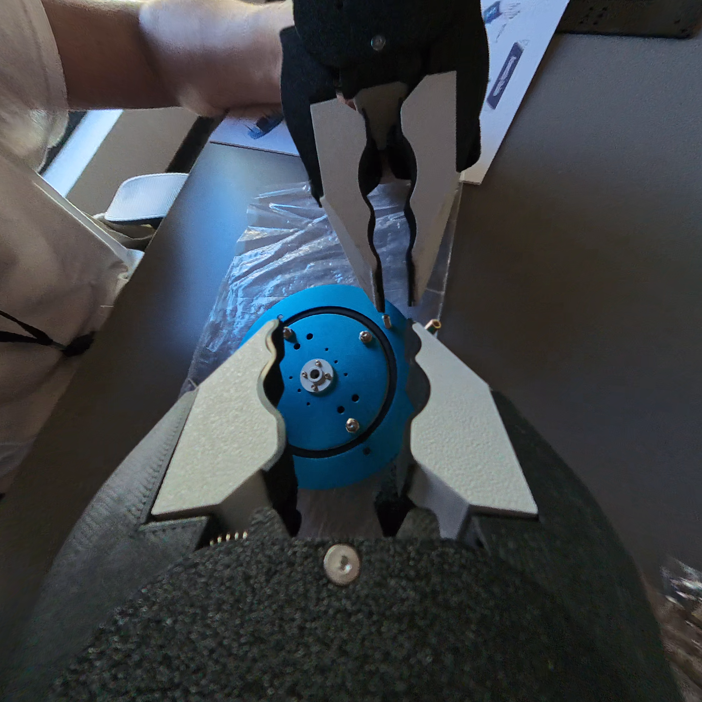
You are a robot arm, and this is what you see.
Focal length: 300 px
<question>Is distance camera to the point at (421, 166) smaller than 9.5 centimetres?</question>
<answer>No.</answer>
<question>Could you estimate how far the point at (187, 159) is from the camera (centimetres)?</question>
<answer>162.0 centimetres.</answer>
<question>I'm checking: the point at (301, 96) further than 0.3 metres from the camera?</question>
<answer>No.</answer>
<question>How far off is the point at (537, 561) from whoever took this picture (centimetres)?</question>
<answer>5.3 centimetres.</answer>
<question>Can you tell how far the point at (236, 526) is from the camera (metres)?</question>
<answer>0.065 metres.</answer>
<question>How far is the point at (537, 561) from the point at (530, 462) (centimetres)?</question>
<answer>2.3 centimetres.</answer>
